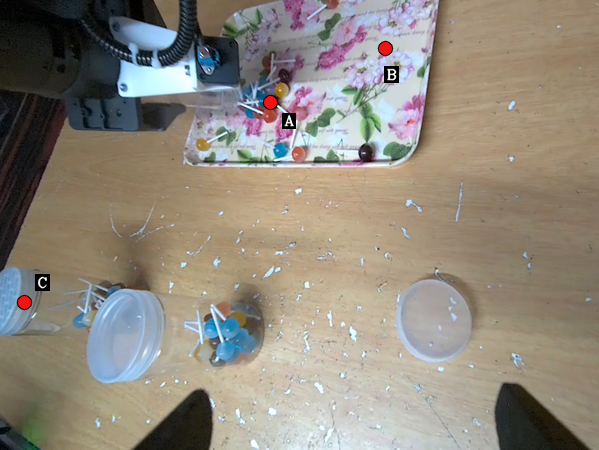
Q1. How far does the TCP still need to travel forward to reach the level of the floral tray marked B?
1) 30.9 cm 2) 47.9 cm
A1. 1

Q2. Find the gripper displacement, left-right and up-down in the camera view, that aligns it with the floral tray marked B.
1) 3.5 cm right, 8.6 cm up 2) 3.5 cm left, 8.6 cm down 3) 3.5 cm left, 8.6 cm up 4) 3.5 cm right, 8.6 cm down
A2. 1

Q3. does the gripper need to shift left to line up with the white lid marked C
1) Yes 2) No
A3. 1

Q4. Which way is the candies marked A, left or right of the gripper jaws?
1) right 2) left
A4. 2

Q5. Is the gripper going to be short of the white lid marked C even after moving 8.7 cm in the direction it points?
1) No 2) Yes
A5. 2

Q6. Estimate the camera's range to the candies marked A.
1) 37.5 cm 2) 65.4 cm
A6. 1

